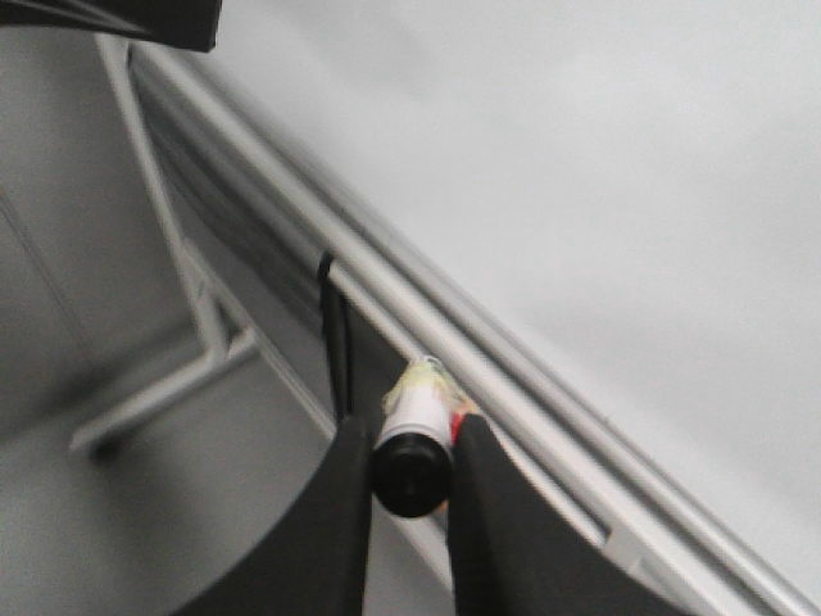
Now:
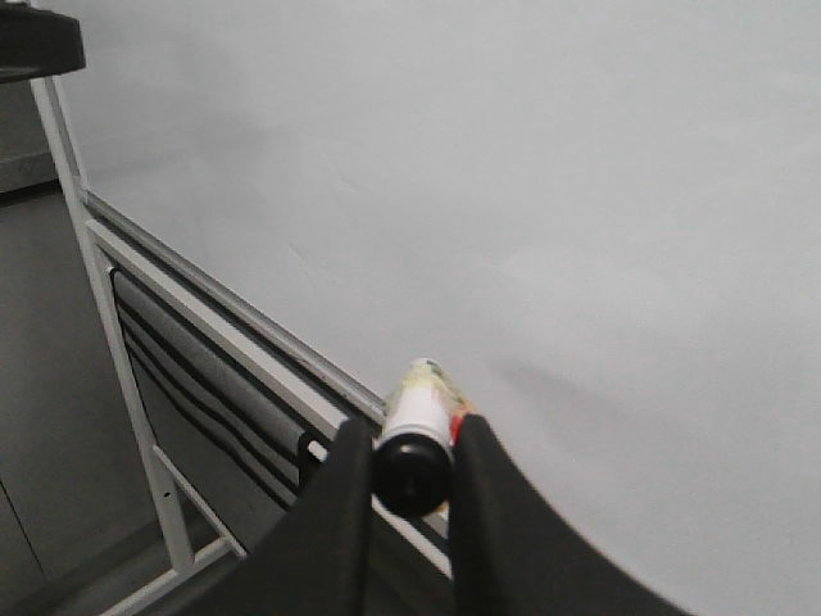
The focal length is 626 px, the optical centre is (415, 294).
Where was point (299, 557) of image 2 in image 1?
on the gripper
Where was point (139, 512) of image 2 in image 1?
[174, 305]
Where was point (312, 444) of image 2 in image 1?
[332, 270]
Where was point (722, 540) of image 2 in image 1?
[729, 421]
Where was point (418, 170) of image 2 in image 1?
out of view
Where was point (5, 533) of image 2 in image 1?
[50, 316]
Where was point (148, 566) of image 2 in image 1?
[185, 353]
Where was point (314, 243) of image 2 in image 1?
[337, 61]
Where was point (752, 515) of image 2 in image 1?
[766, 404]
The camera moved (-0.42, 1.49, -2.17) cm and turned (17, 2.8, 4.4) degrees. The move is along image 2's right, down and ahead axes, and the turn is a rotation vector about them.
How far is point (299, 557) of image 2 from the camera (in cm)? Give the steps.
Match in image 1: it moves with the camera, so can't triangulate
Depth ≈ 7.1 cm
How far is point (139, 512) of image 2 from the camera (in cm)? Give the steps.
Match in image 1: (174, 305)
Lens distortion: small
With the camera's turn undone = (174, 305) rotated by (-17, -2.8, -4.4) degrees = (132, 521)
Shift in y = 521 - 512 = 9 px, too small to triangulate
Depth ≈ 119.0 cm
